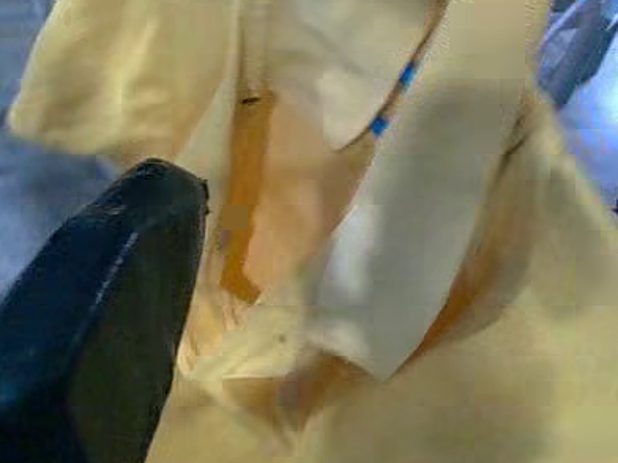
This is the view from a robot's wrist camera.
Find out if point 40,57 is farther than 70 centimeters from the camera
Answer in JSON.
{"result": false}

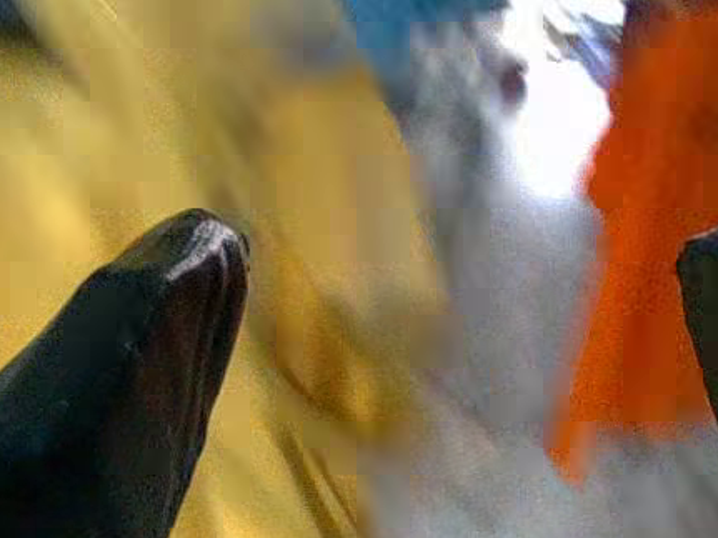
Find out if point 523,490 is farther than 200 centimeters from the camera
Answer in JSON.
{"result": false}

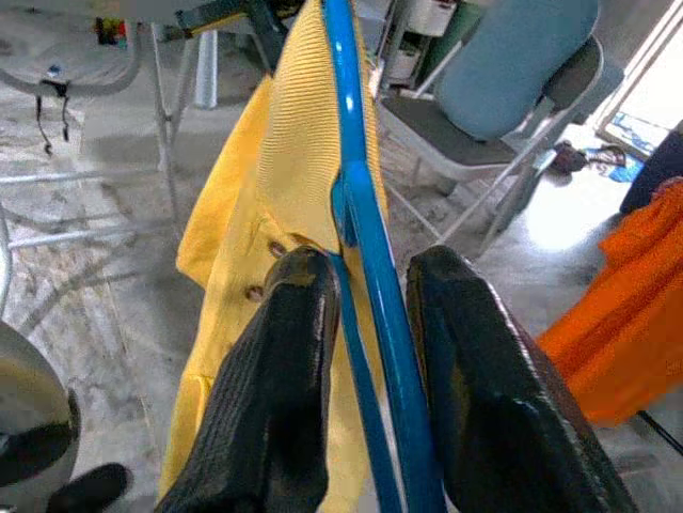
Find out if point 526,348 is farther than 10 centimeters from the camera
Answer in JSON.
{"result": false}

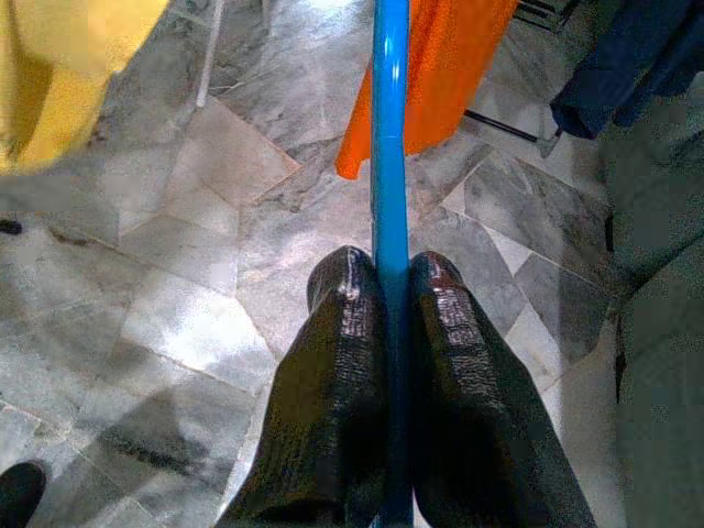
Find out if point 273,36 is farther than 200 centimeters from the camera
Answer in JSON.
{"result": false}

